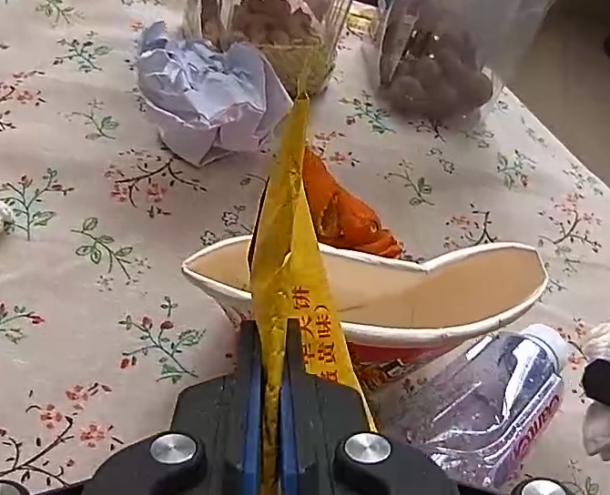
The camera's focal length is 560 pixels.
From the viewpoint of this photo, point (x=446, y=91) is 39 cm away.
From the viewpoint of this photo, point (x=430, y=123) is 39 cm away.
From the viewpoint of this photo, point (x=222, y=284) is 19 cm away.
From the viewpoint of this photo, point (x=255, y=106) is 28 cm away.
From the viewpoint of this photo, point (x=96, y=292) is 26 cm away.
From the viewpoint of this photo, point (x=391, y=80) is 38 cm away.
